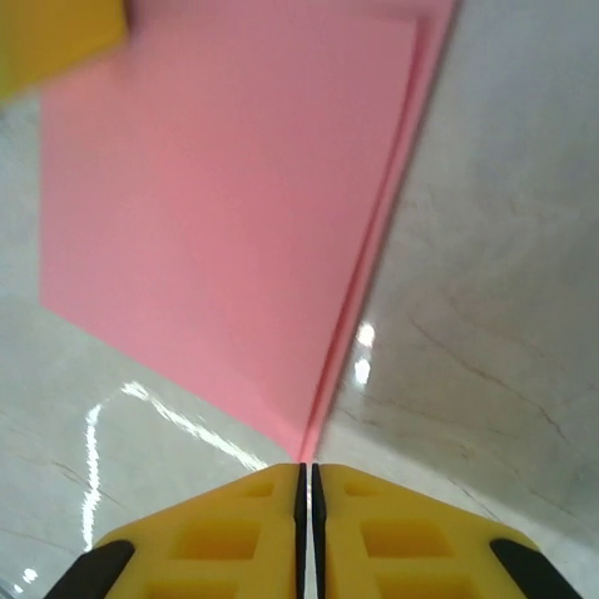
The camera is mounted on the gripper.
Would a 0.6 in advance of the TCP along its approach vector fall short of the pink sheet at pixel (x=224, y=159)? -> Yes.
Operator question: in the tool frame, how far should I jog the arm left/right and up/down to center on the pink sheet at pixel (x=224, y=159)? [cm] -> Left by 1.7 cm / up by 5.4 cm.
